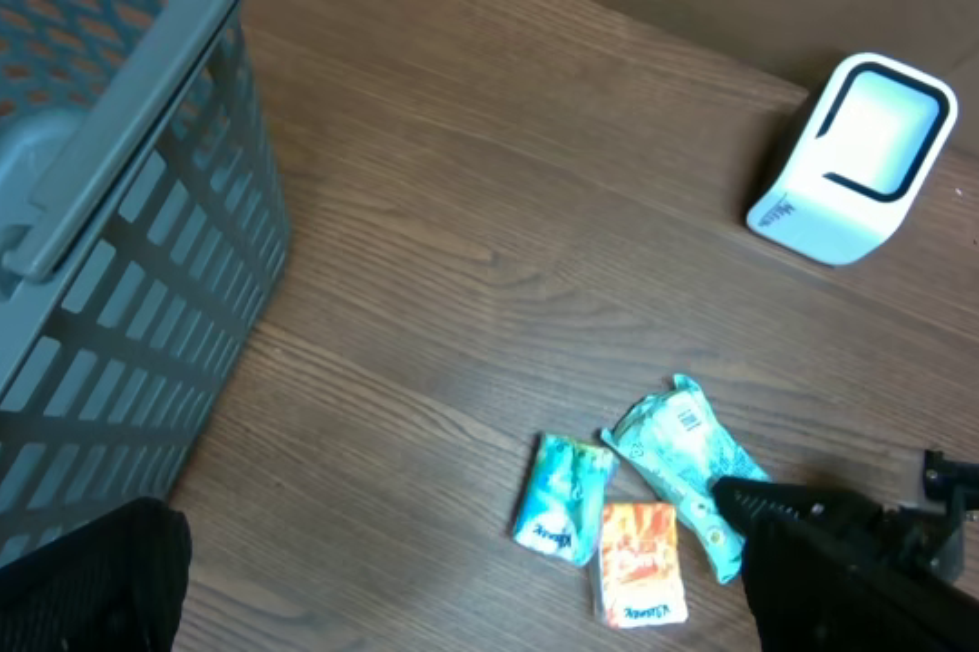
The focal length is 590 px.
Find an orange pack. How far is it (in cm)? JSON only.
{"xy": [637, 562], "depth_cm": 37.9}
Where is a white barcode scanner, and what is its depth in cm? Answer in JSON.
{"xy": [831, 209], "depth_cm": 41.1}
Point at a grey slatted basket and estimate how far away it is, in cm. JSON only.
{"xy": [86, 229], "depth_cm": 16.2}
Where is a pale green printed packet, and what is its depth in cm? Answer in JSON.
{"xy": [669, 437], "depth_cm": 40.3}
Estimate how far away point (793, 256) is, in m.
0.47
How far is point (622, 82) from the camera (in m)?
0.50
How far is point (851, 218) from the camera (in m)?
0.41
